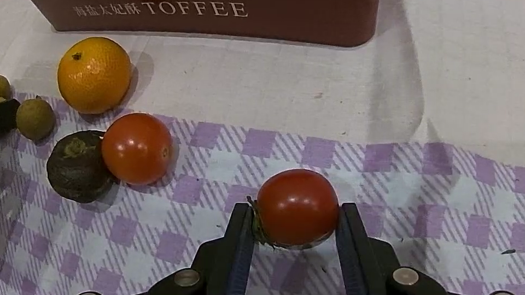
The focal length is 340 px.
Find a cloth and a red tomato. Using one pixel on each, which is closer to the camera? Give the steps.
Cloth: at (515, 19), depth ≈ 16.3 cm
Red tomato: at (298, 207), depth ≈ 10.8 cm
Comparison: 10.8 < 16.3
Answer: red tomato
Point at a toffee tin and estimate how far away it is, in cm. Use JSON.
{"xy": [207, 12], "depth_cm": 15.9}
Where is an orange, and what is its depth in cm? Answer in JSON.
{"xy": [93, 74], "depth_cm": 13.9}
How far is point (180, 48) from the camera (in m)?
0.174
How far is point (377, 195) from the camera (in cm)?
12.7
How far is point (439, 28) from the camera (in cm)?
16.3
